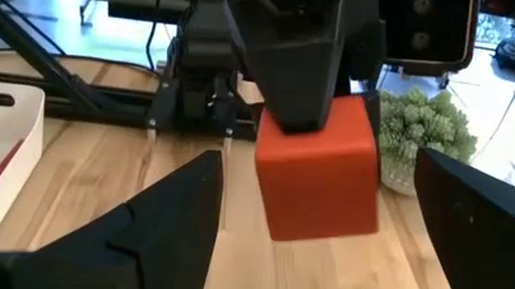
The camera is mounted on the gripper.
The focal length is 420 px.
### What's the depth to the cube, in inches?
approximately 4.2 inches

